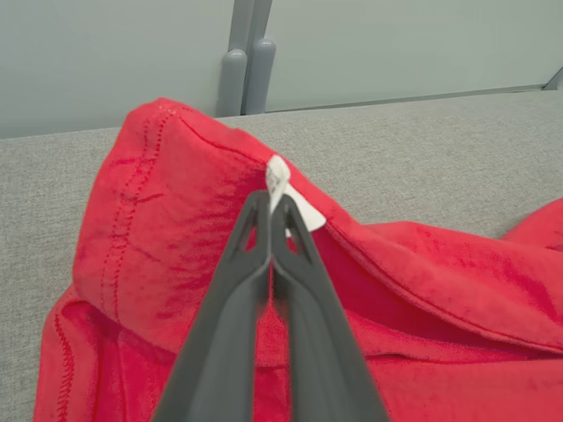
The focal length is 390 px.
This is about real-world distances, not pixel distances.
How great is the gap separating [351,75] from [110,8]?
1.379ft

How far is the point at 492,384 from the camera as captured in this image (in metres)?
0.179

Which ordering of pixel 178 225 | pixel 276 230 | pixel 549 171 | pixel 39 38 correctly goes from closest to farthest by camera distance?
pixel 276 230 → pixel 178 225 → pixel 549 171 → pixel 39 38

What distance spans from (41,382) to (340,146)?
234 millimetres

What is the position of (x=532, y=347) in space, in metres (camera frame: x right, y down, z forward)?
(0.119, 0.065, 0.190)

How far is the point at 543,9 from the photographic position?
733 millimetres

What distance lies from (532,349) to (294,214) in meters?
0.167

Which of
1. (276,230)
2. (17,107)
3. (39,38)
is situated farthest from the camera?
(17,107)

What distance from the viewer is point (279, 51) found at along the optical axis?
1.872ft

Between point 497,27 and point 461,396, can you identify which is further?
point 497,27

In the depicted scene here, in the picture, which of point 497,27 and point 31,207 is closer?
point 31,207

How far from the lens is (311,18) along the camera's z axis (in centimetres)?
54.4

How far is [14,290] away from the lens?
175mm

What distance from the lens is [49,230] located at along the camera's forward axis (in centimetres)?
19.7

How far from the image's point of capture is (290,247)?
8.9 cm

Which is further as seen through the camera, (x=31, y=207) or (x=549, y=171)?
(x=549, y=171)

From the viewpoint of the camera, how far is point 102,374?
162 mm

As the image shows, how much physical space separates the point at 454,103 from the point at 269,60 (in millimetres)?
294

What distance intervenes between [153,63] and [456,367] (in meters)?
0.479

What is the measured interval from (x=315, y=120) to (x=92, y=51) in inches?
12.35

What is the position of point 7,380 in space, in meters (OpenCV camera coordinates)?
(-0.115, 0.072, 0.154)

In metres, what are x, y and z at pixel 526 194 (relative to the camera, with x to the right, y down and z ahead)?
(0.190, -0.013, 0.306)

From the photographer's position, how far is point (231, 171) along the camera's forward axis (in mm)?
115
